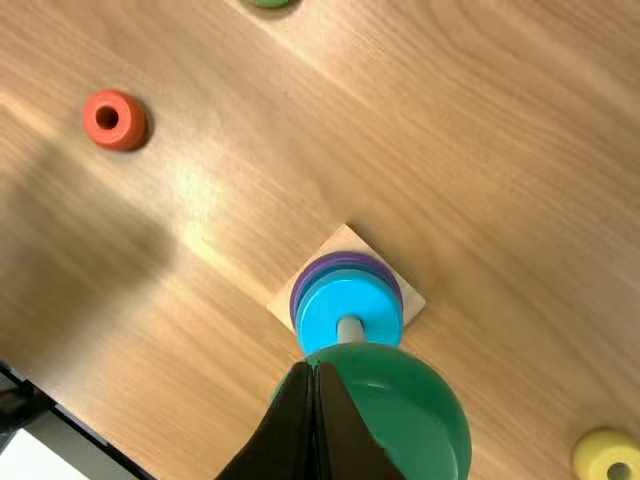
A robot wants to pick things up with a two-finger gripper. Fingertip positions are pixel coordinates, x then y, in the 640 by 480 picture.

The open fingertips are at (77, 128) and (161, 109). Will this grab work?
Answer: Yes

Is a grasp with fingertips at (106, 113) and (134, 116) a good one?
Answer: No

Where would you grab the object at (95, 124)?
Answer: [[106, 163], [133, 82]]

